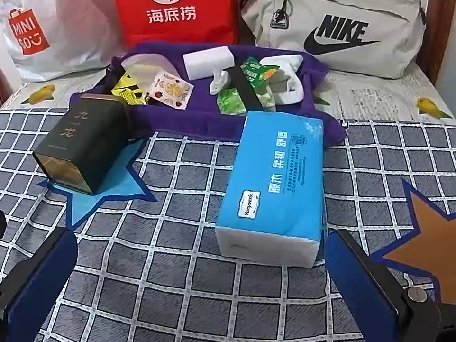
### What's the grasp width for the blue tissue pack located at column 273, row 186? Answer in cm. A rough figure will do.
9 centimetres

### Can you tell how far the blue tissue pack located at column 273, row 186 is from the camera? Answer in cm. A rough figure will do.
25 centimetres

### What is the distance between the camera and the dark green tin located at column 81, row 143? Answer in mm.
315 millimetres

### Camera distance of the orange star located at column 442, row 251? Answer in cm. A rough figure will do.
22 centimetres

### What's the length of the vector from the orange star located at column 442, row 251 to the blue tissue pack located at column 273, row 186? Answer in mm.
212 millimetres

